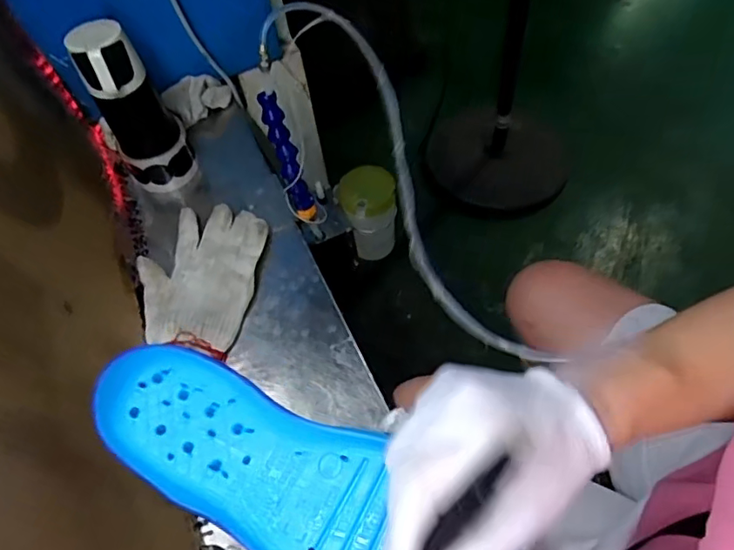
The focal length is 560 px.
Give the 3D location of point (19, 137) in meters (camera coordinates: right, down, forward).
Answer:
(-0.323, -0.128, 0.516)

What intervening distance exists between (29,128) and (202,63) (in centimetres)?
25.6

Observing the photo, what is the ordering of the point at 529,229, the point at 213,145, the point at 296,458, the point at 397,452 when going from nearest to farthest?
the point at 397,452 < the point at 296,458 < the point at 213,145 < the point at 529,229

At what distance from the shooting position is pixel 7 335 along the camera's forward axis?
35.1 centimetres

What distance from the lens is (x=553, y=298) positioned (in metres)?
0.61

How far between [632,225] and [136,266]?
1.29 meters

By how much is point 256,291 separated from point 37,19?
39.7 centimetres

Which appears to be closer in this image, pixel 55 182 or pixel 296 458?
pixel 296 458

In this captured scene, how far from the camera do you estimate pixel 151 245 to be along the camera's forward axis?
2.145ft

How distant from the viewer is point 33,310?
397 mm

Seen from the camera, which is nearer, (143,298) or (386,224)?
(143,298)

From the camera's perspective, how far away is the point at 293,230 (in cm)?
66.1

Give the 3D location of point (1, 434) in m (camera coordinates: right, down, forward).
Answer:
(-0.198, 0.086, 0.300)

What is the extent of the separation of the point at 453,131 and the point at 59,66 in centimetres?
99.5

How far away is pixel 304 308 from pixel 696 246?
4.352ft

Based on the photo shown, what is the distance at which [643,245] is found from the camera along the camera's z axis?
145.2cm

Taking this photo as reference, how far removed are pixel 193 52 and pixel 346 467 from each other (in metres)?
0.60

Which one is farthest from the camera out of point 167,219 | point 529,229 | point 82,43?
point 529,229

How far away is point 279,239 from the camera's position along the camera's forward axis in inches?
25.71

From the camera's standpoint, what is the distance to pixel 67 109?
68.8cm

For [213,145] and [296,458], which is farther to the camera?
[213,145]

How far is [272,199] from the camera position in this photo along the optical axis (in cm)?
69.3

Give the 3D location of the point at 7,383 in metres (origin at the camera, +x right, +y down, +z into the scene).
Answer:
(-0.211, 0.064, 0.326)
